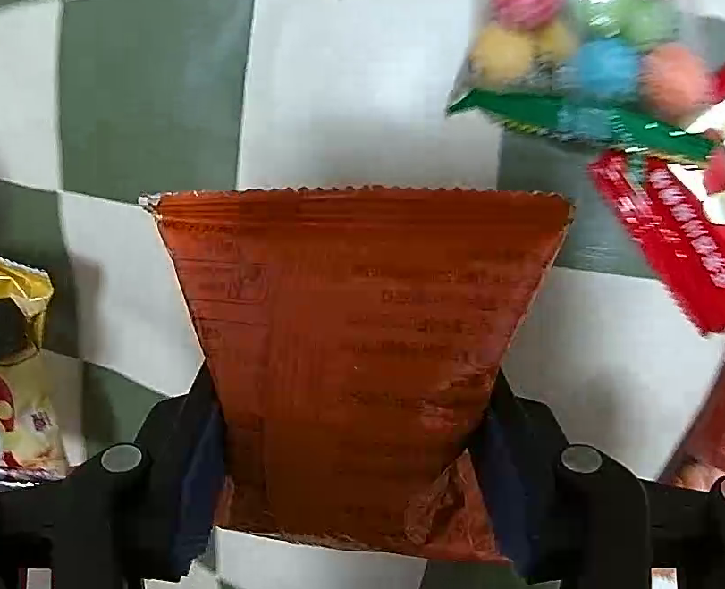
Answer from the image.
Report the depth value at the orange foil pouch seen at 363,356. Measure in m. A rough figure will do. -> about 0.08 m
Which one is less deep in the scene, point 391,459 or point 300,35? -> point 391,459
